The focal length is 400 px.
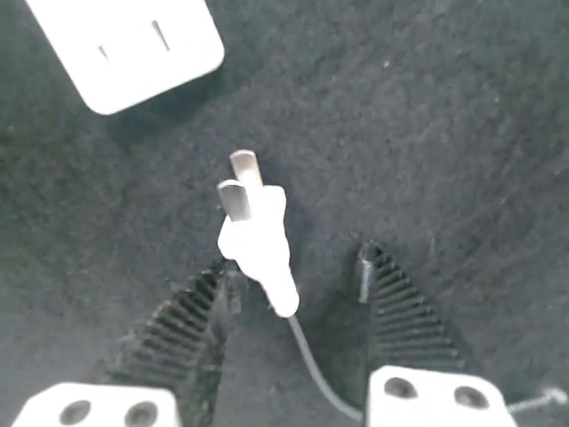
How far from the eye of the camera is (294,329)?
0.132m

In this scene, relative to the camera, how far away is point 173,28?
91 mm

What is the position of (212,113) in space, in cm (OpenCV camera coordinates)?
(-1.8, -2.5, 10.5)

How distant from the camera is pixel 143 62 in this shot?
0.093 meters

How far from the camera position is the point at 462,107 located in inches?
4.14

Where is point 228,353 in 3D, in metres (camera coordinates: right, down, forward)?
(-0.017, 0.049, 0.136)

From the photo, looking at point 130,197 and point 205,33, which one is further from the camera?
point 130,197

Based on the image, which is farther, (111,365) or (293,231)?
(293,231)

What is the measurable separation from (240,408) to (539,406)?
0.111 meters

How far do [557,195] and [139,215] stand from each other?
0.120 metres

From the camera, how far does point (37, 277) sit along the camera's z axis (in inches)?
4.84

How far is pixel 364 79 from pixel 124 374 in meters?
0.086

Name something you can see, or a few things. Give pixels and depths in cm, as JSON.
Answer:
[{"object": "white socket", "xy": [133, 49], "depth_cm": 9.1}, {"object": "white plug", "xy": [254, 236], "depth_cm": 10.5}]

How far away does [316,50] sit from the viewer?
0.325 feet

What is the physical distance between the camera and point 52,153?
0.108 m

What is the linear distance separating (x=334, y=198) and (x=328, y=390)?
73 millimetres

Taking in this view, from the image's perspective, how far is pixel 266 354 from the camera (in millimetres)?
136
